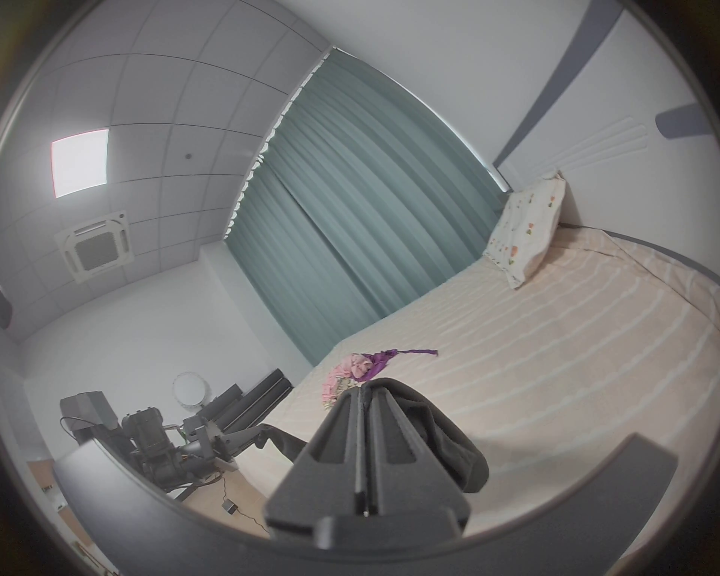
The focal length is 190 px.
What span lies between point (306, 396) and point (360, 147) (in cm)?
206.8

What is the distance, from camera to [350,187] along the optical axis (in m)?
1.754

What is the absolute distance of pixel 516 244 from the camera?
0.623 m

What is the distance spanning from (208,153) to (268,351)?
2.723 metres

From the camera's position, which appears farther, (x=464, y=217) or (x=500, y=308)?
(x=464, y=217)

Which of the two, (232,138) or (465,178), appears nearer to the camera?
(465,178)

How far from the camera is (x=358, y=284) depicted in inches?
81.94

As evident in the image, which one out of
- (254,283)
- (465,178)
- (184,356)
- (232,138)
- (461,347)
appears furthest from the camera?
(254,283)

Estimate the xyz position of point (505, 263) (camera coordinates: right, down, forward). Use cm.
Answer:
(63.1, -10.8, 71.4)

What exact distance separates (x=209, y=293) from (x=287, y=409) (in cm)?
272.1

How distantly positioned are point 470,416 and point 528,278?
1.766 feet

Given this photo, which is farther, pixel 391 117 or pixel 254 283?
pixel 254 283

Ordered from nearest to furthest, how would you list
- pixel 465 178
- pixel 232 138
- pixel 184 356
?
pixel 465 178, pixel 232 138, pixel 184 356

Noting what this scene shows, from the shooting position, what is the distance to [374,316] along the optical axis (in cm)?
212.1

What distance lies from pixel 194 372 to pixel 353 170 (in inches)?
126.27

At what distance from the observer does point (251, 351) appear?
2727 mm

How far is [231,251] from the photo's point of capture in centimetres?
301.1

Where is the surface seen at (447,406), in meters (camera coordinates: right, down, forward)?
(0.212, 0.284, 0.397)

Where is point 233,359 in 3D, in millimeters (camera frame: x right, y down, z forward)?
(-1881, 1069, 2494)

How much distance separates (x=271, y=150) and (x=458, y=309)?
2643 millimetres

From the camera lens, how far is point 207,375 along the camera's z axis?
7.051 ft

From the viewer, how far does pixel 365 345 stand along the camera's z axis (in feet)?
4.358

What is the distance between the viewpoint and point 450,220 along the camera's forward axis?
58.54 inches
